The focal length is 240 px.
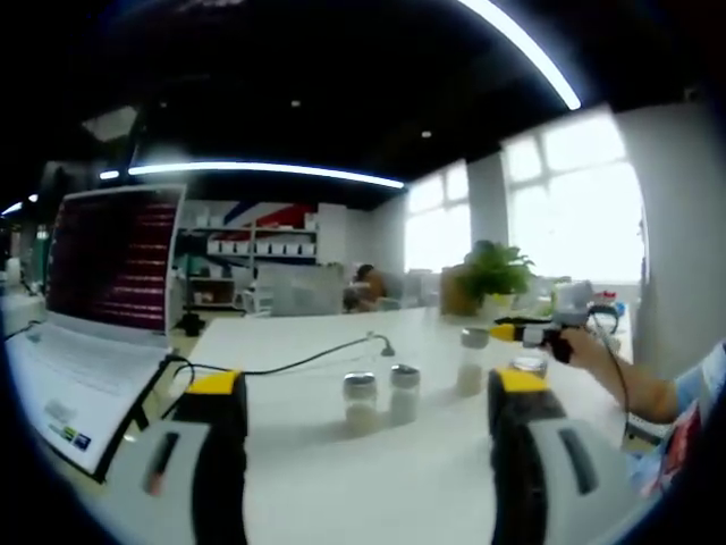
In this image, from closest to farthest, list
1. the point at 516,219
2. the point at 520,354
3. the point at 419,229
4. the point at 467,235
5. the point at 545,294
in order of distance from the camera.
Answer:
1. the point at 520,354
2. the point at 545,294
3. the point at 516,219
4. the point at 467,235
5. the point at 419,229

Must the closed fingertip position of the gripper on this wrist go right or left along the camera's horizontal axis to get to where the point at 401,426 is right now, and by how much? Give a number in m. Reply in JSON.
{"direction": "right", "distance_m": 0.051}

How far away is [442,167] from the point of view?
3.484 m

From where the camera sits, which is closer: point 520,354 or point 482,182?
point 520,354

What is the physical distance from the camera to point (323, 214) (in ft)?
16.928

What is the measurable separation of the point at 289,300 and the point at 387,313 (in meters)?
0.676

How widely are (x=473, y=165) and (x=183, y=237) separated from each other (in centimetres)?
436.7

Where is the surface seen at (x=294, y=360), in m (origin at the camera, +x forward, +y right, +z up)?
(0.551, -0.190, -0.230)

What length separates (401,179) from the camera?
4.323 metres

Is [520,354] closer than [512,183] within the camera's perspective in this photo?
Yes

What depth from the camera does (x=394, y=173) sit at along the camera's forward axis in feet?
14.112

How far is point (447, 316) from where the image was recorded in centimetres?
117.4

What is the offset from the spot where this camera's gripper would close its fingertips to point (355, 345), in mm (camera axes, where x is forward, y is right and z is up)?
(584, -39, -184)

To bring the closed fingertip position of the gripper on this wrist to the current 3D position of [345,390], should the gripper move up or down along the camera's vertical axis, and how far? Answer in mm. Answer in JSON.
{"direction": "down", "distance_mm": 112}

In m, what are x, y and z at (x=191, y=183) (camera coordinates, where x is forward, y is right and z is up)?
(3.756, -3.797, 1.841)

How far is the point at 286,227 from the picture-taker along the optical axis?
15.527 feet

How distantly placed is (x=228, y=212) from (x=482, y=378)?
211.07 inches

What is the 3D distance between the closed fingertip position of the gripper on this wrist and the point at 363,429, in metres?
0.238

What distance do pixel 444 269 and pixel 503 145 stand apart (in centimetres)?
230.6

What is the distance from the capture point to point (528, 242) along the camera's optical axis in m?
2.229

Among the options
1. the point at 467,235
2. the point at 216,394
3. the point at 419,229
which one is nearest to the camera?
the point at 216,394

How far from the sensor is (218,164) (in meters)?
2.759

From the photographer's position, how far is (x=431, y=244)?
3794mm

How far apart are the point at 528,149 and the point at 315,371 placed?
9.956 feet

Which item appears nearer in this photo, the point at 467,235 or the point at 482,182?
the point at 482,182

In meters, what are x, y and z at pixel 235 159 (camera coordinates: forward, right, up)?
(3.219, -2.252, 1.854)

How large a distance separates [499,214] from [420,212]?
1681 millimetres
